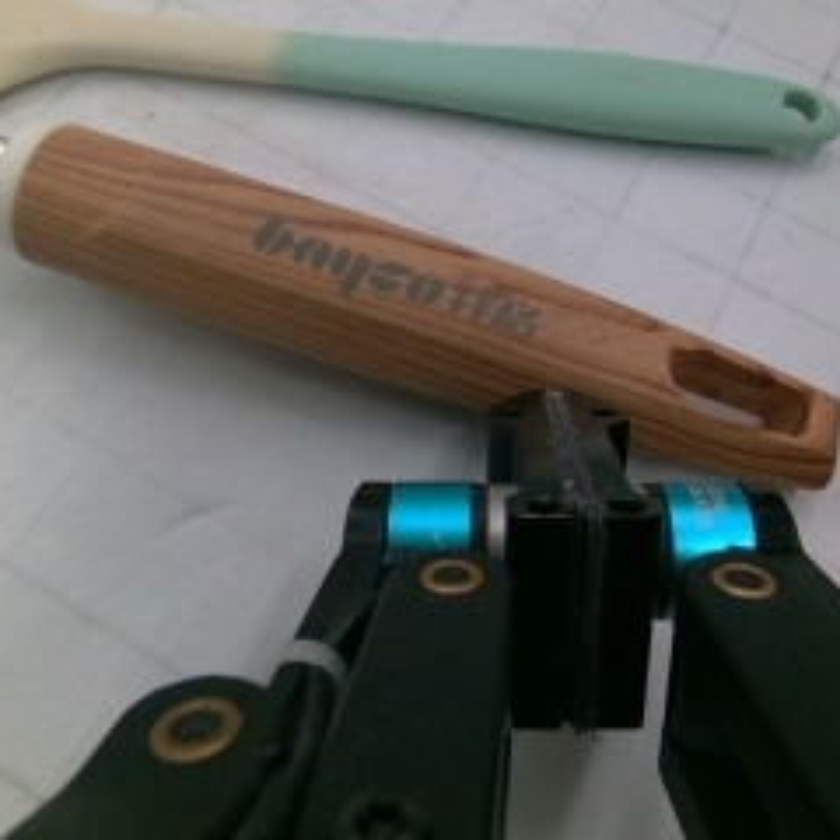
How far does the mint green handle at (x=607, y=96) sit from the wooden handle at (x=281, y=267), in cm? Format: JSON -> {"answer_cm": 7}
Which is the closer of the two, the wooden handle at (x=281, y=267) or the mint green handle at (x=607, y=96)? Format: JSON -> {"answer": "wooden handle"}
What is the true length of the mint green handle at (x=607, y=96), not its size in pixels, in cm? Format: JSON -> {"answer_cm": 10}
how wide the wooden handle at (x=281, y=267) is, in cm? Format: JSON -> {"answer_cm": 2}
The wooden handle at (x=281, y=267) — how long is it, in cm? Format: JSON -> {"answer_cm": 11}
